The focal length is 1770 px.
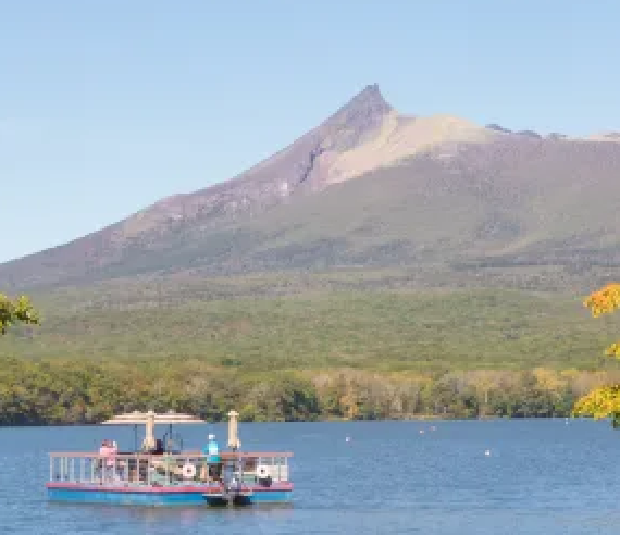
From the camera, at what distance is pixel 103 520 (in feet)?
230

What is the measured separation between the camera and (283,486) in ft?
251

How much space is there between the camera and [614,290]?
3890cm

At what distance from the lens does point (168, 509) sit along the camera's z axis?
7483 centimetres

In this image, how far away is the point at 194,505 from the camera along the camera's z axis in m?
76.4

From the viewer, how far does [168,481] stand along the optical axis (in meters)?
76.5

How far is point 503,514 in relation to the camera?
6932 cm

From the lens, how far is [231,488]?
7429 centimetres
